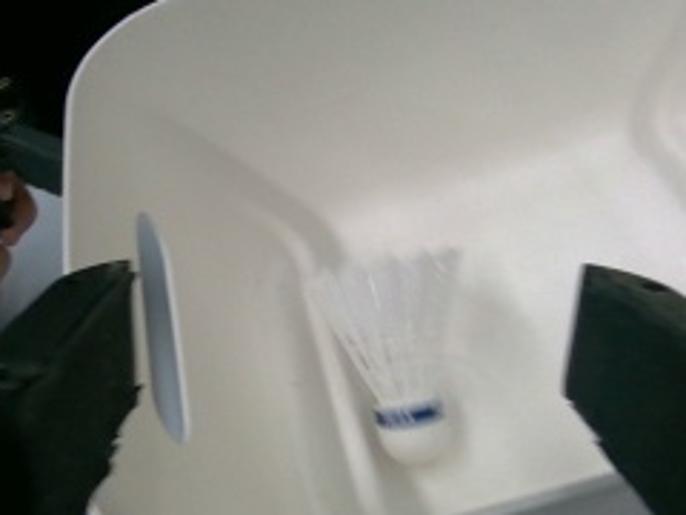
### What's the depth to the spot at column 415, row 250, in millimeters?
The spot at column 415, row 250 sits about 302 millimeters away.

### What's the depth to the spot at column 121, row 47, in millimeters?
The spot at column 121, row 47 sits about 204 millimeters away.

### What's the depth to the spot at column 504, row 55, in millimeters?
The spot at column 504, row 55 sits about 268 millimeters away.

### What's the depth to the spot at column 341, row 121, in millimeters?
The spot at column 341, row 121 sits about 270 millimeters away.

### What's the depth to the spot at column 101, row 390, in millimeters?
The spot at column 101, row 390 sits about 81 millimeters away.

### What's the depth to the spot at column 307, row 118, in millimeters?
The spot at column 307, row 118 sits about 263 millimeters away.

